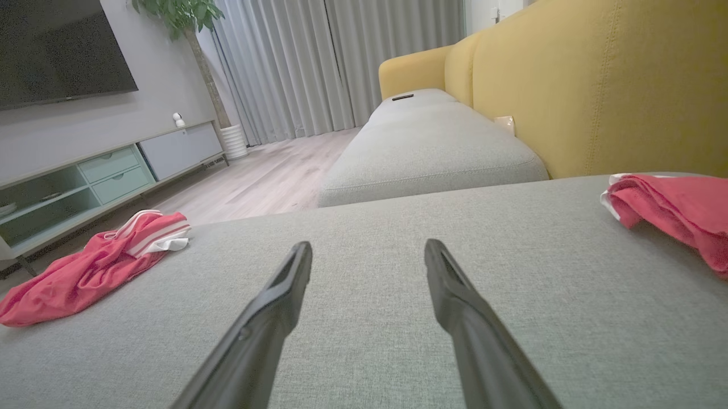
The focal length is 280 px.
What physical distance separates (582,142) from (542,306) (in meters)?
0.489

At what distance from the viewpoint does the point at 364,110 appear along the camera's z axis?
3653mm

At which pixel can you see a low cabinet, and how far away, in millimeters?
[85,176], 1728 millimeters

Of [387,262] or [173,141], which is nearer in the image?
[387,262]

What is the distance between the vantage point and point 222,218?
5.360ft

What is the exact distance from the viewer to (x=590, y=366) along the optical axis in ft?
0.551

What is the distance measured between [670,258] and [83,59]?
10.358ft

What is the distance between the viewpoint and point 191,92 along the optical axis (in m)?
3.078

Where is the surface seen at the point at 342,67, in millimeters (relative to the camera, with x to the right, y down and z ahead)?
(-278, -1984, 3456)

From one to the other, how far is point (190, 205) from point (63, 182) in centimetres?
71.9

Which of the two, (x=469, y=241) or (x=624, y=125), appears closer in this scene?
(x=469, y=241)

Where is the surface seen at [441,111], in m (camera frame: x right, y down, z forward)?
(0.338, -0.515, 1.234)

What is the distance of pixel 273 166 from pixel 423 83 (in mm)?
1607

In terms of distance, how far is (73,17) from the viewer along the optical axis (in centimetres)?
186.6

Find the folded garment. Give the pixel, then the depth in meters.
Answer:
[677,212], 0.210 meters

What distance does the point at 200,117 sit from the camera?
318.3 centimetres

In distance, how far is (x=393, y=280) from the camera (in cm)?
26.5

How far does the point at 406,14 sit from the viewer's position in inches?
122.55

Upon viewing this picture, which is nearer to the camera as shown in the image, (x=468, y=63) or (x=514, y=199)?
(x=514, y=199)
